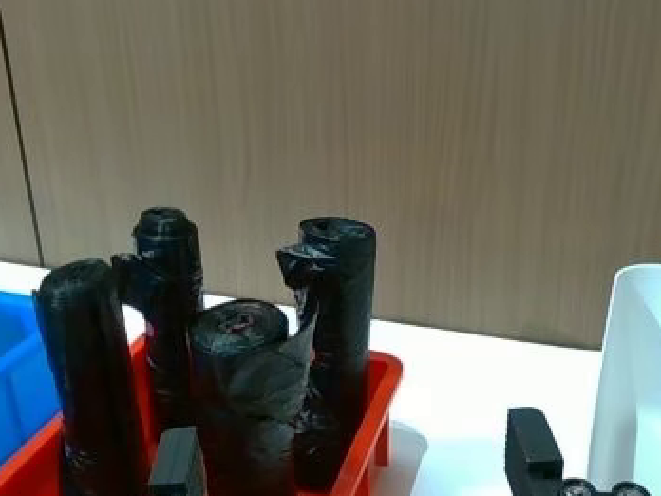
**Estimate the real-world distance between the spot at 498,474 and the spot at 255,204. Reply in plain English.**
Straight-line distance, the spot at 498,474 to the spot at 255,204: 12.2 in.

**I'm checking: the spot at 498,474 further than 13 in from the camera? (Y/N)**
Y

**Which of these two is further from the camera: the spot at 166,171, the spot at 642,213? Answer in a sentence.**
Between the spot at 166,171 and the spot at 642,213, the more distant from the lens is the spot at 166,171.

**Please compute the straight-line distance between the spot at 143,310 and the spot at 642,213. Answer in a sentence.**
The real-world distance between the spot at 143,310 and the spot at 642,213 is approximately 14.5 in.

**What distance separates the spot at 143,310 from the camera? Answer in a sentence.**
Along the camera's viewing axis, the spot at 143,310 is 18.4 in out.

